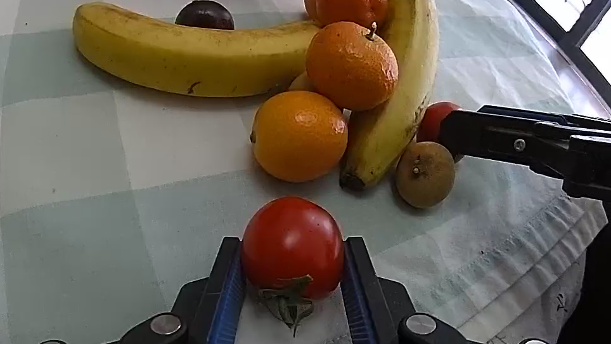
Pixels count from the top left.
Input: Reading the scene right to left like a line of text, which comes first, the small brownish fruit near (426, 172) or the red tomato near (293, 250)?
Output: the small brownish fruit
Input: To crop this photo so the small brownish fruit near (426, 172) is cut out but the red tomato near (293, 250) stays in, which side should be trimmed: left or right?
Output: right
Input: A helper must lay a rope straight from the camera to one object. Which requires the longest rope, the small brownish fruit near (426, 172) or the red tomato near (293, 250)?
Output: the small brownish fruit
